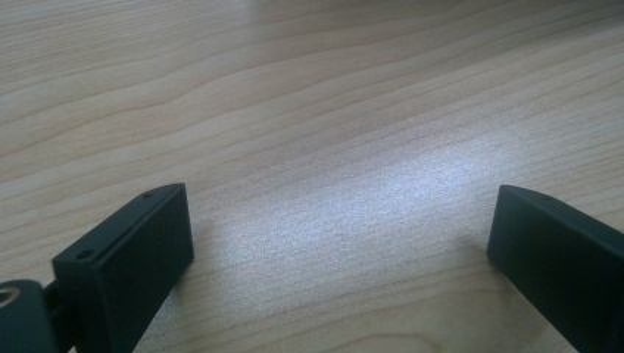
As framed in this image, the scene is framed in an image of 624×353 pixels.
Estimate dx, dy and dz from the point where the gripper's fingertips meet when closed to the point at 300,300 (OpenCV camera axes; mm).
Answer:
(-13, 37, 2)

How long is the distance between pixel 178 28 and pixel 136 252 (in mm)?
160

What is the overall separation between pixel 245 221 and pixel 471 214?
0.303 feet

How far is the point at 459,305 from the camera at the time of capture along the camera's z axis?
0.114 m

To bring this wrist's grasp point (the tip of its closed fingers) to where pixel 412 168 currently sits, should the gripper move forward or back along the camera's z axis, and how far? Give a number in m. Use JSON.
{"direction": "forward", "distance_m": 0.027}

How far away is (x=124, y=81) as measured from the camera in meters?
0.166

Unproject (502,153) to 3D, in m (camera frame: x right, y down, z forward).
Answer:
(0.086, -0.011, 0.144)

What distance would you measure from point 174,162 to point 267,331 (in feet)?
0.270

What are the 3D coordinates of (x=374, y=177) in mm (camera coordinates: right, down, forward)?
(27, 0, 139)

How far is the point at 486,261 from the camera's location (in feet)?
0.396

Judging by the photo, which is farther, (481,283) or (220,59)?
(220,59)

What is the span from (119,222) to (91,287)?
18 millimetres

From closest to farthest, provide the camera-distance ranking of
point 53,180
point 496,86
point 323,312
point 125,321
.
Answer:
point 125,321 → point 323,312 → point 53,180 → point 496,86

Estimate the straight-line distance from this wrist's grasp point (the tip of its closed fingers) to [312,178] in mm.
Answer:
27

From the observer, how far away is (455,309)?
113mm

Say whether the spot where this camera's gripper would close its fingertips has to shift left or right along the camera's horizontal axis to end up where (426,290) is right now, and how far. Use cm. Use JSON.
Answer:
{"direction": "right", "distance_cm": 3.2}

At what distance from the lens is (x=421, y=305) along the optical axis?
11.4cm

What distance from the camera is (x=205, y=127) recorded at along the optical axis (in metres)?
0.152

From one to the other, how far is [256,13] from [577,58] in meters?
0.181

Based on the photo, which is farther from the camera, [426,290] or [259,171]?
[259,171]

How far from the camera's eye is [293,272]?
0.120 meters

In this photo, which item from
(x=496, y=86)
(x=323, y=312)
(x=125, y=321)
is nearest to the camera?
(x=125, y=321)

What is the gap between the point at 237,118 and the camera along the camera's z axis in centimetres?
15.4

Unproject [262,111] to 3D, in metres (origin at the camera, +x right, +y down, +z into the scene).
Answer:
(-0.024, -0.032, 0.156)

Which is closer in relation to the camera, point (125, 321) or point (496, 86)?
point (125, 321)

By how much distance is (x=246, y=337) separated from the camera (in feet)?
0.360

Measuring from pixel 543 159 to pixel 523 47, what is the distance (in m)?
0.073
